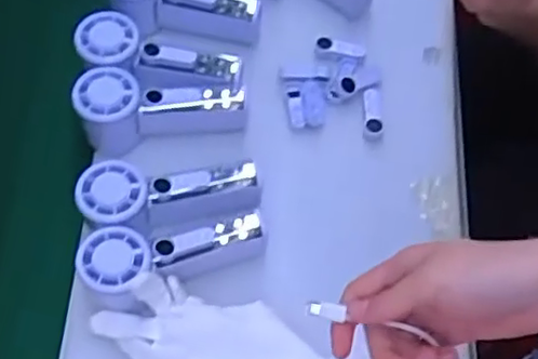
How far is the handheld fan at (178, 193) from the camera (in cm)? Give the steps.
Edge pixels: (74, 195), (259, 184)
Physical size: about 15.6 cm
Apparent size = sqrt((259 - 74)^2 + (195 - 184)^2) = 185 px
Focal length: about 680 px
Depth = focal length * physical size / apparent size = 680 * 15.6 / 185 = 57.3 cm
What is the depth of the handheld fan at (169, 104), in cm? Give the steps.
Edge pixels: (72, 95), (245, 112)
Physical size: about 15.7 cm
Apparent size = sqrt((245 - 72)^2 + (112 - 95)^2) = 174 px
Depth = focal length * physical size / apparent size = 680 * 15.7 / 174 = 61.4 cm
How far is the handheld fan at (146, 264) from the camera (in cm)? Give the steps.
Edge pixels: (74, 269), (262, 250)
Physical size: about 15.2 cm
Apparent size = sqrt((262 - 74)^2 + (269 - 250)^2) = 189 px
Depth = focal length * physical size / apparent size = 680 * 15.2 / 189 = 54.7 cm
